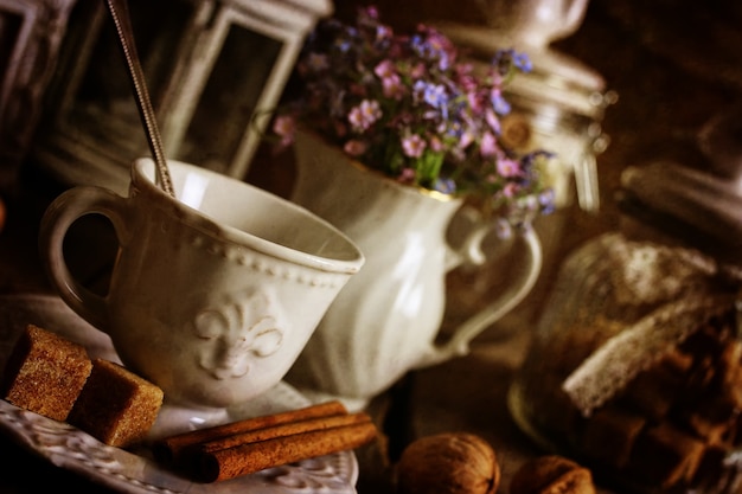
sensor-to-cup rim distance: 0.427 m
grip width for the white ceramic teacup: 0.078 m
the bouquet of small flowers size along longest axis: 0.122 m
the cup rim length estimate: 0.082 m
